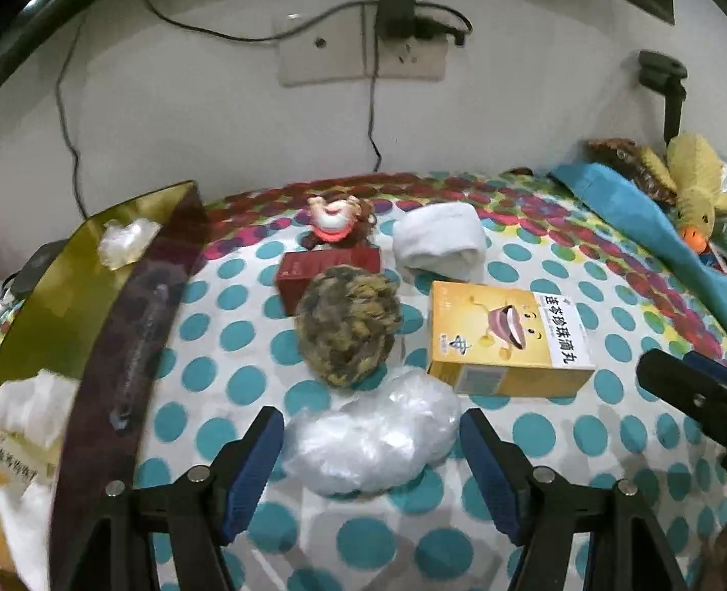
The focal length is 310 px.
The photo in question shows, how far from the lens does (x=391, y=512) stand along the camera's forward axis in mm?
108

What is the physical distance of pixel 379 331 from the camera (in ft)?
0.442

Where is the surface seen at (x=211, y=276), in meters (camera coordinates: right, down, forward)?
(-0.120, -0.017, 0.226)

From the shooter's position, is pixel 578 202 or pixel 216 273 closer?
pixel 216 273

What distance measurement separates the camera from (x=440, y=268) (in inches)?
7.60

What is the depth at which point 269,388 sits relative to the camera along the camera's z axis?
0.509ft

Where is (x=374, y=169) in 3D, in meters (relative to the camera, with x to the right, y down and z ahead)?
(0.012, -0.150, 0.348)

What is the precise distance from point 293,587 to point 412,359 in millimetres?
129

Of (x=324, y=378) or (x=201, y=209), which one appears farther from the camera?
(x=201, y=209)

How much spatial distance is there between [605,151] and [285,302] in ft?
1.457

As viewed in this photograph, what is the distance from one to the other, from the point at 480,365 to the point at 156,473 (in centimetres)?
17.2

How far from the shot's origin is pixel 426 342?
172mm

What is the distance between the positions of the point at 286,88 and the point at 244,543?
14.45 inches

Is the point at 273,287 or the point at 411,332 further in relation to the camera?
the point at 273,287

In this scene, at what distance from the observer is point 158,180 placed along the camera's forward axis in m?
0.304

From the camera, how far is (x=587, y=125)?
1.019ft

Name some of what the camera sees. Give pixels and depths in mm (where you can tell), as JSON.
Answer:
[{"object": "mottled brown-yellow fuzzy ball", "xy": [348, 325], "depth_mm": 129}, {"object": "long gold metal tin", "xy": [71, 300]}, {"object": "dark red small box", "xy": [300, 271], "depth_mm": 177}, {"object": "crumpled see-through plastic bag", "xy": [373, 445]}, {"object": "little red-and-white figurine", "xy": [333, 216], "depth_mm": 198}, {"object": "rolled white cloth", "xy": [440, 239], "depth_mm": 182}]

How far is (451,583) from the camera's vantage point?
8.1 cm
